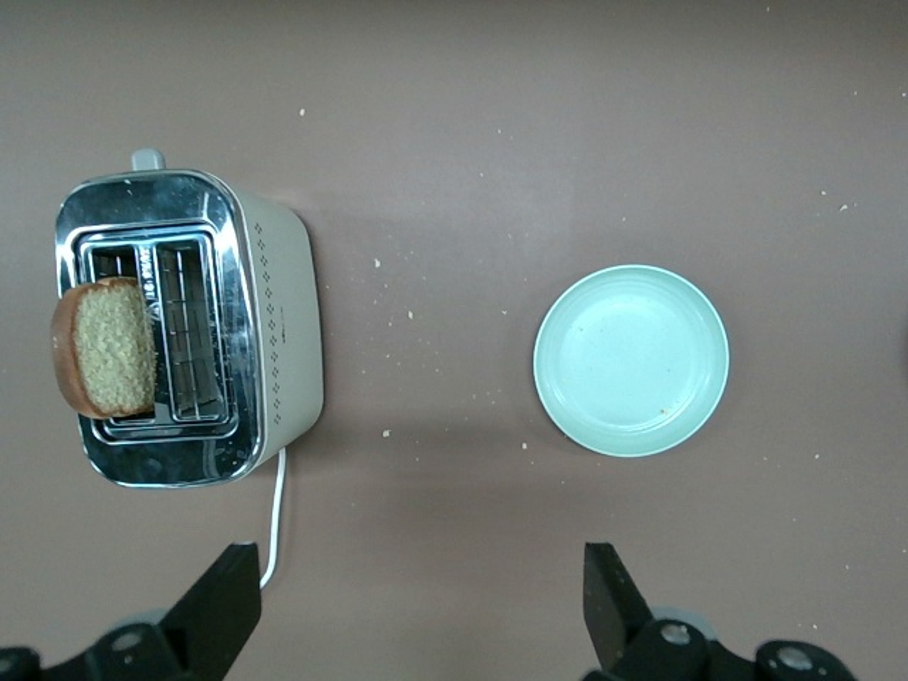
The toaster @ (219, 256) sits 326 mm from the gripper's fingertips.
To bring the tool in line with the slice @ (100, 327), nudge it left.
The axial distance from the jaws to the slice @ (100, 327) is 238 mm.
